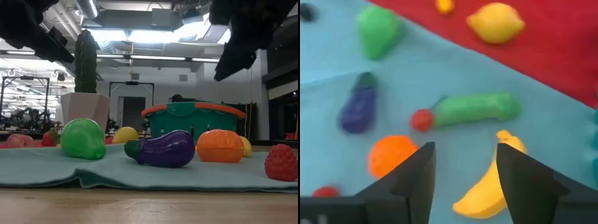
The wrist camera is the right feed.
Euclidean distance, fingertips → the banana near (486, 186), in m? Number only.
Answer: 0.102
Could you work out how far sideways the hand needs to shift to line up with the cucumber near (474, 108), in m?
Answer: right 0.014
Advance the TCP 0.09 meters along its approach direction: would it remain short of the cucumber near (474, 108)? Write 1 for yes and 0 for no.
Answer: 1
